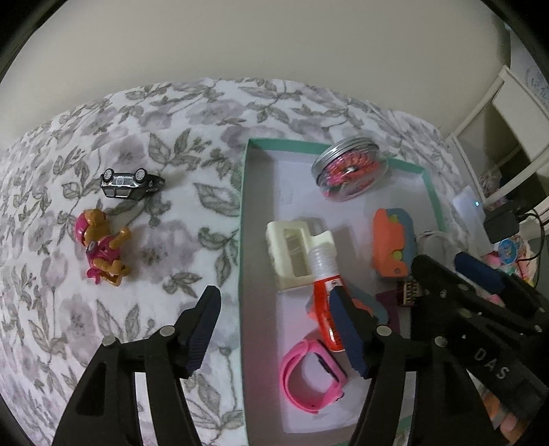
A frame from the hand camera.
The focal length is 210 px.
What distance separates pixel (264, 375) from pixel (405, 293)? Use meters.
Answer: About 0.148 meters.
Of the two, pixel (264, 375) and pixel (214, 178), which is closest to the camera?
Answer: Pixel (264, 375).
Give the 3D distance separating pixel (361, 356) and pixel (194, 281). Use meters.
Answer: About 0.143 meters.
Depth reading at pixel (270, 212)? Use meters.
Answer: About 0.195 meters.
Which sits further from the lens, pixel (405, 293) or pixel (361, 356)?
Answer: Pixel (405, 293).
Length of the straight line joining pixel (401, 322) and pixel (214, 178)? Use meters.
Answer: About 0.240 meters.
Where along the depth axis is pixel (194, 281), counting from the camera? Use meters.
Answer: About 0.167 meters.
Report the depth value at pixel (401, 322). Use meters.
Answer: About 0.172 meters.
